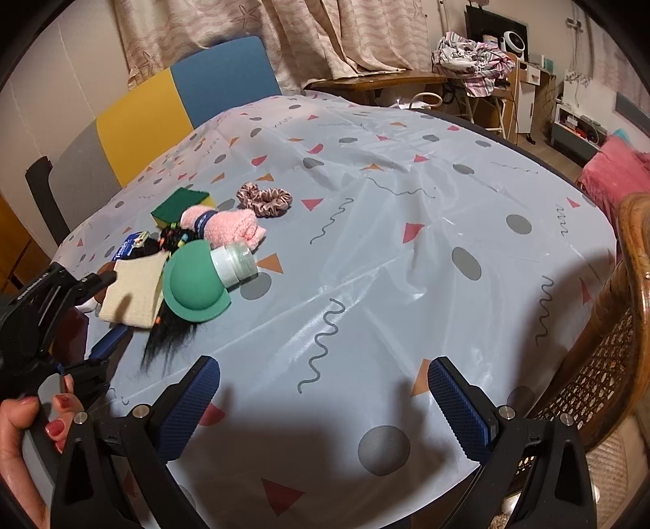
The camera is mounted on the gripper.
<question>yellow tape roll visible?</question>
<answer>no</answer>
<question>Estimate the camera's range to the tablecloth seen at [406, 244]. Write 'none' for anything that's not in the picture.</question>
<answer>around 20.8 cm</answer>
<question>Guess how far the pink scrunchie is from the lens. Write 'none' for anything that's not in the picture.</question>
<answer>around 28.5 cm</answer>
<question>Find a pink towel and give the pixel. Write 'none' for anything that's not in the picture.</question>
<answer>[228, 228]</answer>
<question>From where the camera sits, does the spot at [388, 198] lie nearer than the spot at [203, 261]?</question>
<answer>no</answer>
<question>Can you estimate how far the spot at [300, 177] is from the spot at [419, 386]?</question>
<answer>around 28.8 cm</answer>
